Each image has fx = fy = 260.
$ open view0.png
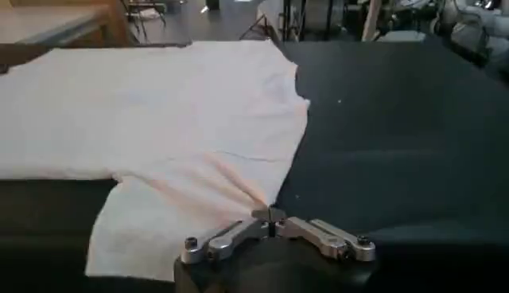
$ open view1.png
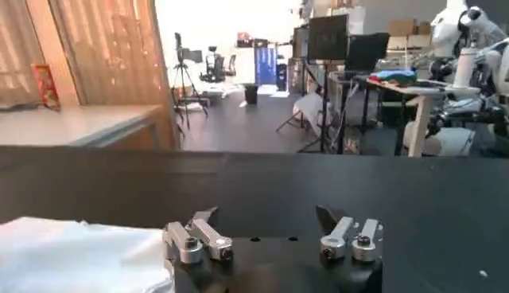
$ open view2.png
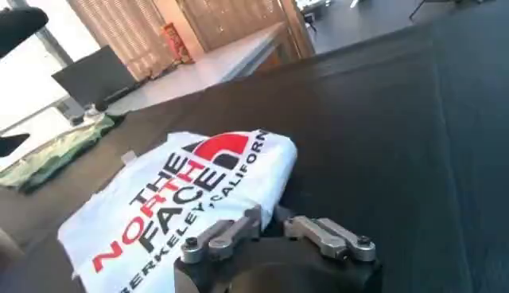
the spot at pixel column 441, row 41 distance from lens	35.9 centimeters
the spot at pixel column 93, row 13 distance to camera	152.7 centimeters
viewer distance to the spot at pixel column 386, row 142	24.6 centimeters
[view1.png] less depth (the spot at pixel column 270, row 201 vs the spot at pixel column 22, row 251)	the spot at pixel column 22, row 251
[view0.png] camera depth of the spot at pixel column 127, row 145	35.6 centimeters
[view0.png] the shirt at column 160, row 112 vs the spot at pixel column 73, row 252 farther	the shirt at column 160, row 112
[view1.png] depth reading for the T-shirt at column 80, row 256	30.1 centimeters
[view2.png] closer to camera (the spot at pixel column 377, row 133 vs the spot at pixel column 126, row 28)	the spot at pixel column 377, row 133
